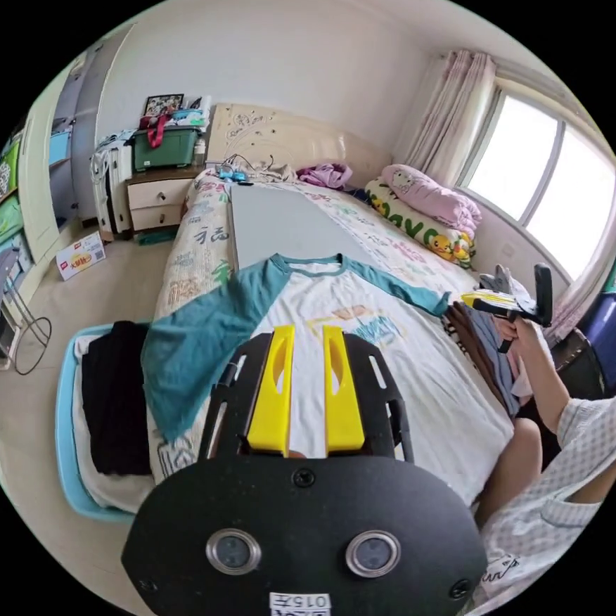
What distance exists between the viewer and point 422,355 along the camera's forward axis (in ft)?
1.496

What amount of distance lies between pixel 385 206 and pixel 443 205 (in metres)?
0.587

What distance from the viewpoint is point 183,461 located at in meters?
0.195

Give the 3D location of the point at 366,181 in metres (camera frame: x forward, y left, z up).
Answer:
(2.313, -0.774, 1.720)

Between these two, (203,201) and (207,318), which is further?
(203,201)

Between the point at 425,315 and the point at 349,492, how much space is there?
2.215ft

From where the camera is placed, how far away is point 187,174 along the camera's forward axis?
126.8 centimetres

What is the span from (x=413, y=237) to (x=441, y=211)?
0.333 metres

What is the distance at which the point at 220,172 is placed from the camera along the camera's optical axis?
132.8cm

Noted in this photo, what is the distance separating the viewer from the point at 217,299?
1.460 ft

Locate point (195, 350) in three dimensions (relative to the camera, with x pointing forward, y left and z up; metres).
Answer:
(0.326, 0.210, -0.076)

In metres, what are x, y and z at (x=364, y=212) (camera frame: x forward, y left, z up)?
(1.548, -0.479, 0.820)

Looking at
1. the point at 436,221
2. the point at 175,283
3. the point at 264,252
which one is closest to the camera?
the point at 175,283

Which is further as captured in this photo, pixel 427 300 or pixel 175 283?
pixel 427 300

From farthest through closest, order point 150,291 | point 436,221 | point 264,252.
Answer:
point 436,221, point 150,291, point 264,252

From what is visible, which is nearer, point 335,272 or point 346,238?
point 335,272

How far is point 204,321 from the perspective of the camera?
1.254 ft

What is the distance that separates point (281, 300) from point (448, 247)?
5.090 feet

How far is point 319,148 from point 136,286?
92.41 inches

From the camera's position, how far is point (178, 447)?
208 millimetres

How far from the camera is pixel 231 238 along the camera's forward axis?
66.7 centimetres

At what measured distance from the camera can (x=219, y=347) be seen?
0.346m

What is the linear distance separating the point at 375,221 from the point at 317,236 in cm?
89.5
